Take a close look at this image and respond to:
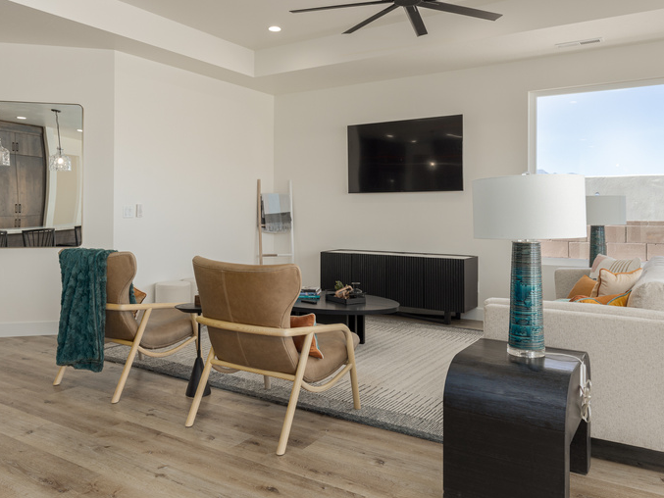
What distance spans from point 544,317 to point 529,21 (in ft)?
10.2

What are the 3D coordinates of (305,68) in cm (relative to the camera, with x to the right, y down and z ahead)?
(-28, -193, 567)

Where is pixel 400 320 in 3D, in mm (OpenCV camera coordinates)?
(721, 736, 5742)

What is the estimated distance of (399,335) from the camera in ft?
16.2

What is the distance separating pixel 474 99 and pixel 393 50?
1.13m

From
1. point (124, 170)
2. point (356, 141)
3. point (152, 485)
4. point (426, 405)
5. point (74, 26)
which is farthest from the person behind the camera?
point (356, 141)

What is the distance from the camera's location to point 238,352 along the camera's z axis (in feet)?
9.18

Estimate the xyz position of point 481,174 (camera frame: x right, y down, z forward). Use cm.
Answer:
(159, -81, 573)

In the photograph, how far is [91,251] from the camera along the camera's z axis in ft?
10.9

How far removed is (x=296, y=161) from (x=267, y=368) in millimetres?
4499

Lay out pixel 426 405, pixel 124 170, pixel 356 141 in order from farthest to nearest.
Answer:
1. pixel 356 141
2. pixel 124 170
3. pixel 426 405

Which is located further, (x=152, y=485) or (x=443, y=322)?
(x=443, y=322)

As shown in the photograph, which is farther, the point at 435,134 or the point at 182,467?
the point at 435,134

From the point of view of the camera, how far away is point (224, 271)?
8.74 feet

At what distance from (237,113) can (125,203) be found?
1940mm

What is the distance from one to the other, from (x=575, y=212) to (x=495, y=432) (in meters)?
0.88

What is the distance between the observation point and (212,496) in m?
2.21

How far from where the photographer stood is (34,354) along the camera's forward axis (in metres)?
4.35

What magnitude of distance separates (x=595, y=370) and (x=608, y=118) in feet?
12.0

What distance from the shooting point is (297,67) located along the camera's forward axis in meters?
5.72

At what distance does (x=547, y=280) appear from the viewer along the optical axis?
215 inches

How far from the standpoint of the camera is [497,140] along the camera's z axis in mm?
5607

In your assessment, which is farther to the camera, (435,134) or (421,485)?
(435,134)
